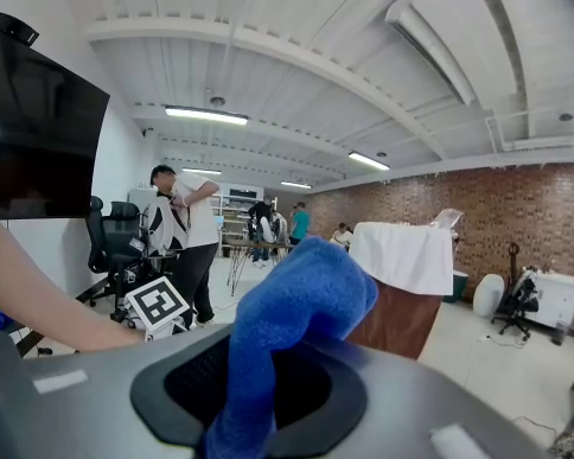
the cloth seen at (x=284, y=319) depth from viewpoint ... 7.2cm
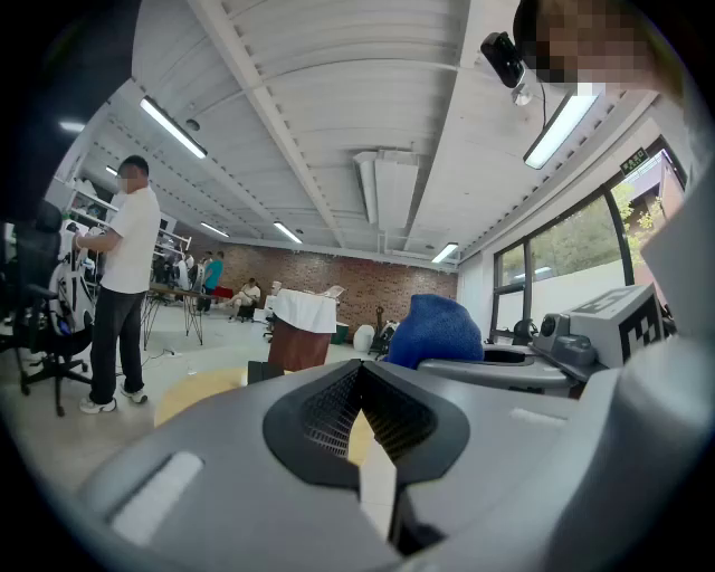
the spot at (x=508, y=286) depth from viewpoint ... 253.1cm
